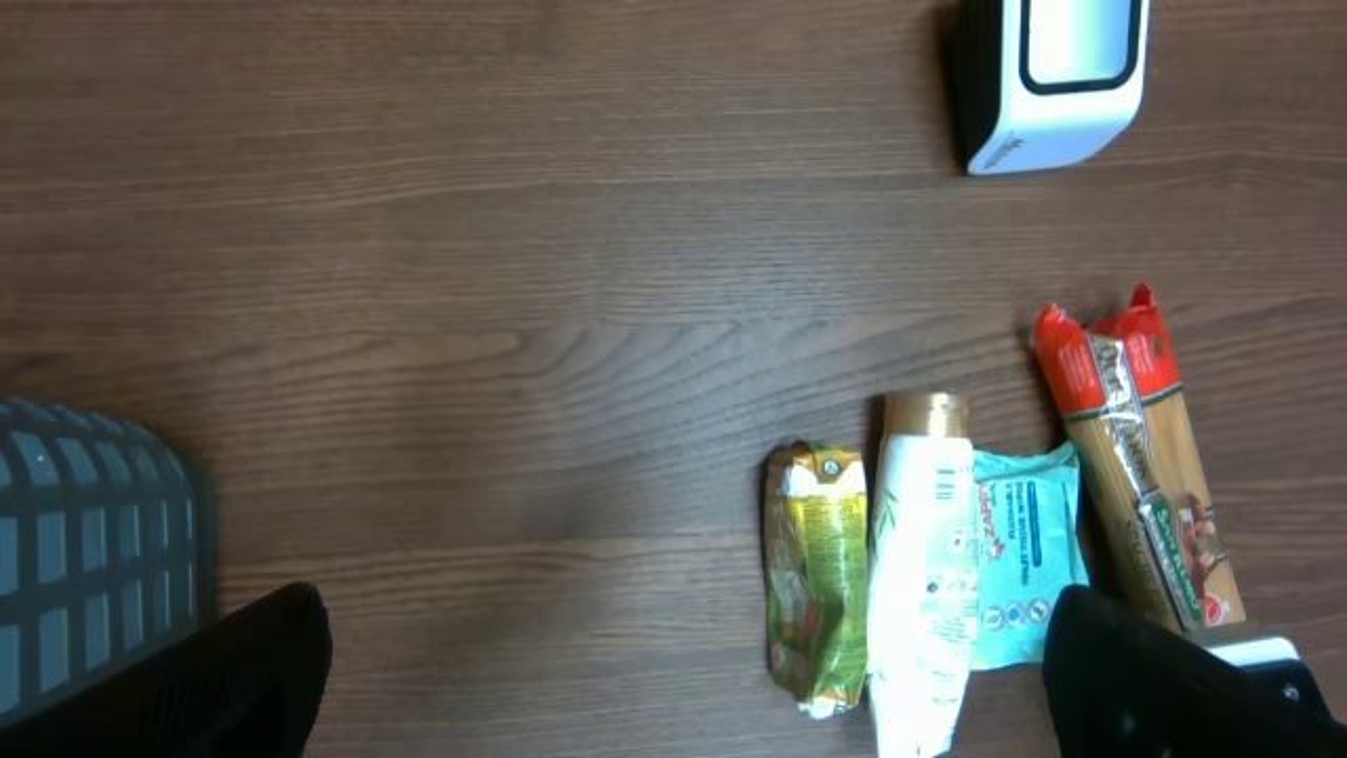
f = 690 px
Question: how big is the green packet at (815, 474) lengthwise
In mm, please.
Answer: The estimated length of the green packet at (815, 474) is 140 millimeters.

Question: Along the viewing direction, how far away is the pasta packet at (1110, 367)? In mm, please.
Answer: The distance between the lens and the pasta packet at (1110, 367) is 403 millimeters.

Question: How far from the green packet at (815, 474) is the pasta packet at (1110, 367)? In mm, please.
Answer: The actual distance between the pasta packet at (1110, 367) and the green packet at (815, 474) is close to 197 millimeters.

Question: What's the depth of the green packet at (815, 474) in this frame? In mm, please.
Answer: The green packet at (815, 474) lies at roughly 361 millimeters from the camera.

